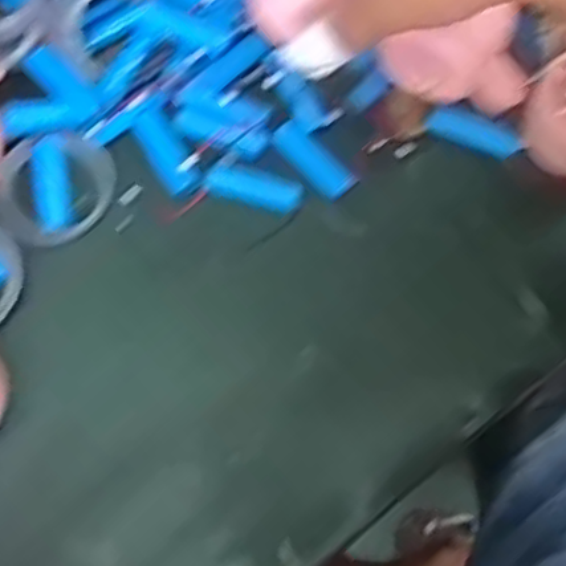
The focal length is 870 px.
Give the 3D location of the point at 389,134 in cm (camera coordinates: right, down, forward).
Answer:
(5.9, -8.2, 47.6)

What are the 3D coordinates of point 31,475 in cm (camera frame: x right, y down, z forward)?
(-12.3, 9.3, 42.9)

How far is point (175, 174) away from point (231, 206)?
0.035 m

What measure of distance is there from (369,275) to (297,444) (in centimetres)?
9.5

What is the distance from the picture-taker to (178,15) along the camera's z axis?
460mm

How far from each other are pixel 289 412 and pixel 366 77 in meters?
0.185

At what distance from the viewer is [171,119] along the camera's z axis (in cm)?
46.7

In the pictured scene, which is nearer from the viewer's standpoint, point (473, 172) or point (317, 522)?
point (317, 522)

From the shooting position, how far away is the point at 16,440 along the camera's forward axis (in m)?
0.435

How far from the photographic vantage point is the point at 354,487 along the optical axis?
1.402 feet

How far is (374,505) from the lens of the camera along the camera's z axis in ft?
1.391

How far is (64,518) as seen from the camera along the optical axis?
423 millimetres

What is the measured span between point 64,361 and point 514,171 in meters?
0.259

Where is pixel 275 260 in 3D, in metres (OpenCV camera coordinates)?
(-0.004, -0.012, 0.455)

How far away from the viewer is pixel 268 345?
0.448m

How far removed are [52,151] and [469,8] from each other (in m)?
0.233

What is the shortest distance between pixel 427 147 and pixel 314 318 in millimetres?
113

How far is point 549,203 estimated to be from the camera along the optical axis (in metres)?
0.462

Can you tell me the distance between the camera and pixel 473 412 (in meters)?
0.438
